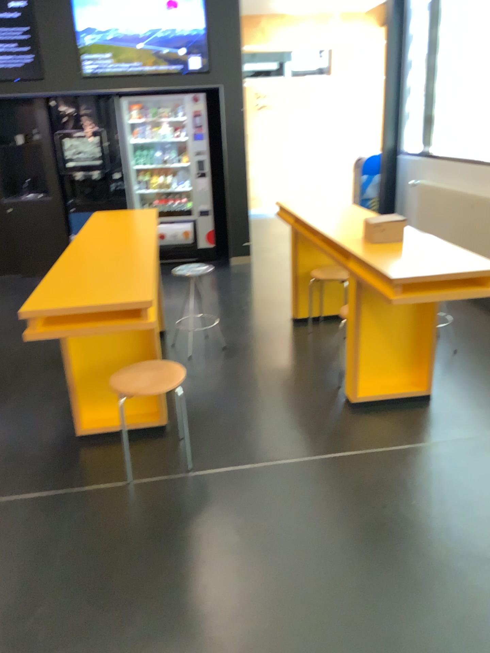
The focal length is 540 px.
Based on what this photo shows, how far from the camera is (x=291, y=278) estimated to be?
4125 mm

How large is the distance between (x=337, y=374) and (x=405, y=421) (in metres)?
0.65

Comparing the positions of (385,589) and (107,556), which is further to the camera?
(107,556)

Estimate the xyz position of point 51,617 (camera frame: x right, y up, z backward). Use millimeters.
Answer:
(-651, -1006, -1818)

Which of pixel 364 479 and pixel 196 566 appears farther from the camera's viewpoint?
pixel 364 479

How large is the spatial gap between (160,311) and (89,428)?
1.85 meters

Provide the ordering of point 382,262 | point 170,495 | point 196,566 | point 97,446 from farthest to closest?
point 97,446
point 382,262
point 170,495
point 196,566

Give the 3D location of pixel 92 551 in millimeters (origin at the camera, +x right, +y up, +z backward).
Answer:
(-590, -900, -2092)

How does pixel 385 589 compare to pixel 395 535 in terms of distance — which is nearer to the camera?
pixel 385 589

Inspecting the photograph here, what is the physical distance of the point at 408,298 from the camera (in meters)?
2.34

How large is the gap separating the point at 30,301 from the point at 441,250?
194 cm

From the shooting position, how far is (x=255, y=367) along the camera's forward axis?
3.59 m

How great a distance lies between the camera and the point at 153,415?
9.39 feet

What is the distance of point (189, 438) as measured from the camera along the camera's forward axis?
280 cm

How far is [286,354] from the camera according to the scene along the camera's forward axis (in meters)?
3.77

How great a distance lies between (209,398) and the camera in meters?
3.21

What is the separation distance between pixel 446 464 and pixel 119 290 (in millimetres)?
1688

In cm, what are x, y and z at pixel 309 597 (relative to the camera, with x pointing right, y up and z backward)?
(22, -95, -185)

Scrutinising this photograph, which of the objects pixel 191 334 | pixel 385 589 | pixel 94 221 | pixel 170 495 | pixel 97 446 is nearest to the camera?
pixel 385 589

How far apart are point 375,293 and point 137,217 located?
1846 mm

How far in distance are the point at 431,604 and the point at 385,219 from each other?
6.15 feet

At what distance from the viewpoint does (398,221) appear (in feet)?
9.38

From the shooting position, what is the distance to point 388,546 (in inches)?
80.8
